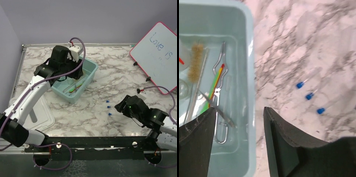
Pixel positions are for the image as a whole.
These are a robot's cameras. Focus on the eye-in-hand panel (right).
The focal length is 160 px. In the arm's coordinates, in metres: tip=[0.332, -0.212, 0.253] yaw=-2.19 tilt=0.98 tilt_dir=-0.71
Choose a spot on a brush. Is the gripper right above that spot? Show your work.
Brush: at (196, 62)
Where the gripper would land: (230, 107)
Offset right in the image ≈ -0.080 m
Offset up in the image ≈ 0.102 m
Image right, in the arm's axes = (cos(yaw), sin(yaw)) = (cos(-2.19), sin(-2.19)) = (-0.580, -0.814)
Image up, in the arm's axes = (-sin(yaw), cos(yaw)) = (0.814, -0.580)
Move = offset right * image right + offset up * image up = -0.080 * (-0.580, -0.814) + 0.102 * (0.814, -0.580) = (0.129, 0.006) m
Goal = tip + move = (0.332, -0.212) + (0.129, 0.006) = (0.461, -0.206) m
Distance to move = sqrt(0.129^2 + 0.006^2) = 0.129 m
Lined up (within 0.02 m)? 0.129 >= 0.02, so no
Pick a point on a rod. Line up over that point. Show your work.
Rod: at (196, 92)
Where the gripper would land: (230, 107)
Offset right in the image ≈ -0.078 m
Offset up in the image ≈ 0.035 m
Image right, in the arm's axes = (cos(yaw), sin(yaw)) = (cos(-2.19), sin(-2.19)) = (-0.580, -0.814)
Image up, in the arm's axes = (-sin(yaw), cos(yaw)) = (0.814, -0.580)
Move = offset right * image right + offset up * image up = -0.078 * (-0.580, -0.814) + 0.035 * (0.814, -0.580) = (0.074, 0.043) m
Goal = tip + move = (0.332, -0.212) + (0.074, 0.043) = (0.406, -0.169) m
Distance to move = sqrt(0.074^2 + 0.043^2) = 0.086 m
Lined up before moving (within 0.02 m)? 0.086 >= 0.02, so no
